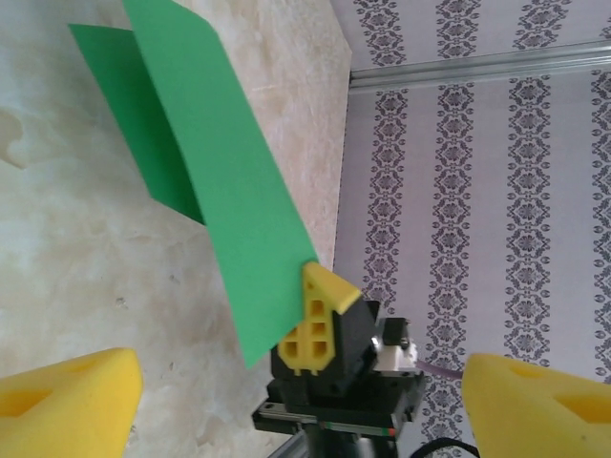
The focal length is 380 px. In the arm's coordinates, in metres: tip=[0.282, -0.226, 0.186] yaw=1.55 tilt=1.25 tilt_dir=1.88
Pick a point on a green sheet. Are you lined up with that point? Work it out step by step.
Green sheet: pixel (262, 243)
Where the gripper would land if lowered vertically: left of the image
Gap right in the image ≈ 0.097 m
Gap up in the image ≈ 0.013 m
Image right, in the arm's axes = (cos(yaw), sin(yaw)) = (cos(1.55), sin(1.55)) = (0.021, 1.000)
Image up, in the arm's axes = (-sin(yaw), cos(yaw)) = (-1.000, 0.021)
Move = gap right · image right + gap up · image up = 0.097 · (0.021, 1.000) + 0.013 · (-1.000, 0.021) = (-0.011, 0.097) m
Target = tip + move = (0.282, -0.226) + (-0.011, 0.097) = (0.271, -0.129) m
Distance to move = √((-0.011)² + 0.097²) = 0.098 m
Lined up (within 0.02 m)? 0.098 ≥ 0.02, so no
